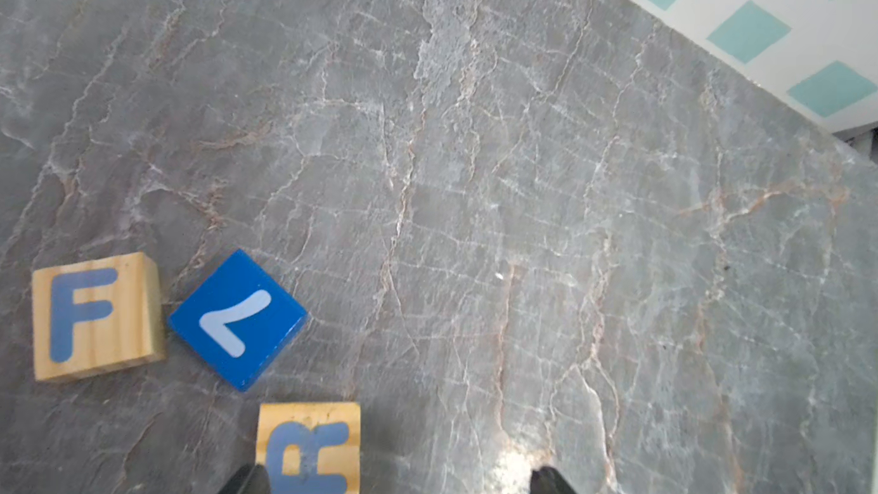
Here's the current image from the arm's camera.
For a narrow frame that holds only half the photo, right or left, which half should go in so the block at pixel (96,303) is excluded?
Right.

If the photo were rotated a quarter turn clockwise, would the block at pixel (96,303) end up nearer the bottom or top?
Top.

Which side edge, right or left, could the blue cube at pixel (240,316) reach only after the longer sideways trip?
Right.

